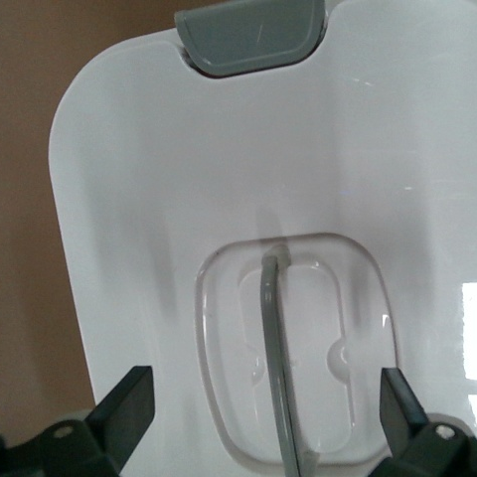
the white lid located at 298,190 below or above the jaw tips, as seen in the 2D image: above
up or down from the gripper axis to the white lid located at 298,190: up
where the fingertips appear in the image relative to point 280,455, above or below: above
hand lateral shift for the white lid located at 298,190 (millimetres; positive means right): 13
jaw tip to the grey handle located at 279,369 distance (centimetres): 2
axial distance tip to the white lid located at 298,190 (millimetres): 11
